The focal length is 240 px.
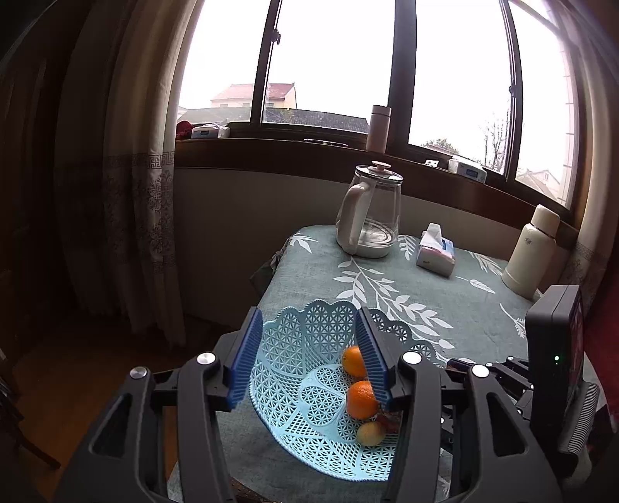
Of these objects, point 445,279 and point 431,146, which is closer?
point 445,279

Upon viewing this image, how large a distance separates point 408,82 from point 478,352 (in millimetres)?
897

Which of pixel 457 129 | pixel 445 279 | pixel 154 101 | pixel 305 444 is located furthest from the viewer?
pixel 457 129

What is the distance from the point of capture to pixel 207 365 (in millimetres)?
73

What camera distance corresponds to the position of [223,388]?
6.9cm

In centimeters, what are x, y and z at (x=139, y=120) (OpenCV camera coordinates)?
(-62.1, -49.1, 61.3)

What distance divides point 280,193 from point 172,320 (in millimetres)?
748

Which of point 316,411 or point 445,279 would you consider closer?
point 316,411

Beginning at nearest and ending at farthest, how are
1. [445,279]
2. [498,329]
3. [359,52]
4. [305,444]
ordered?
[305,444], [498,329], [445,279], [359,52]

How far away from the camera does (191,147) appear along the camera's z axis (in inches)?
29.94

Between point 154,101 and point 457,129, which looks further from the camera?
point 457,129

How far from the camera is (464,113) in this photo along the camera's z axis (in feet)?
2.235

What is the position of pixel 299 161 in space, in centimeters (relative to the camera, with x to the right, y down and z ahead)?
(-2.4, -29.8, 73.2)

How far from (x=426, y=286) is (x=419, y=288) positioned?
21 millimetres

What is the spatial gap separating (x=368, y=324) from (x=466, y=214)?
0.819 metres

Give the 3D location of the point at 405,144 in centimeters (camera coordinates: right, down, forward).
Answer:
(36.9, -41.1, 77.7)

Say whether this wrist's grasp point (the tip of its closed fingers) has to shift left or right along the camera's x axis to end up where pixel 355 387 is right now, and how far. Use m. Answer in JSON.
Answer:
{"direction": "right", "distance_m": 0.046}

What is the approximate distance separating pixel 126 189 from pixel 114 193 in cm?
5.8

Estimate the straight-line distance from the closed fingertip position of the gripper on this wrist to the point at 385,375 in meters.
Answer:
0.064

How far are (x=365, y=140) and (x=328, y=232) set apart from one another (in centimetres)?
41.7

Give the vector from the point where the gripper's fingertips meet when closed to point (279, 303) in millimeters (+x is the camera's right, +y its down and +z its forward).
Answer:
(-41, 38, 214)

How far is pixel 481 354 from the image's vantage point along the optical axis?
28.4cm

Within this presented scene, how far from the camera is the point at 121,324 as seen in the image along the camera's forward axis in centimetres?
101.7

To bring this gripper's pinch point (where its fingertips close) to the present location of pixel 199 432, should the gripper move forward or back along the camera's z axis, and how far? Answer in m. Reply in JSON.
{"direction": "back", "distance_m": 0.085}

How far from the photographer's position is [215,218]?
86.7cm

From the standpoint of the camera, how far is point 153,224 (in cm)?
74.0

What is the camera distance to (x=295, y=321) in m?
0.259
